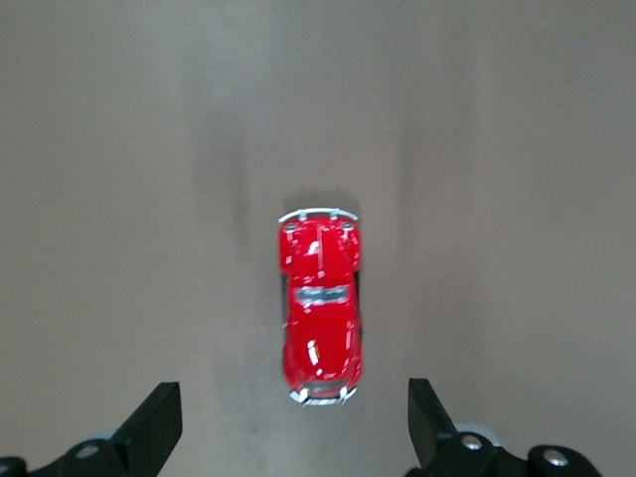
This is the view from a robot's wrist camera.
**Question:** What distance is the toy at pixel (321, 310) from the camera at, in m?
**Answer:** 0.201 meters or so.

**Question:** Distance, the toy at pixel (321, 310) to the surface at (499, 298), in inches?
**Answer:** Approximately 4.6 inches.

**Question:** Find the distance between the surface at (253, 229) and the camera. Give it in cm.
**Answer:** I'd estimate 22.5 centimeters.

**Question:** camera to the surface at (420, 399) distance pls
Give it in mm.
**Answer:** Roughly 131 millimeters.

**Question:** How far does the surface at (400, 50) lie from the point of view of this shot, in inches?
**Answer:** Around 8.3 inches.

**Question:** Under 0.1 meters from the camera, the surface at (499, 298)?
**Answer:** no

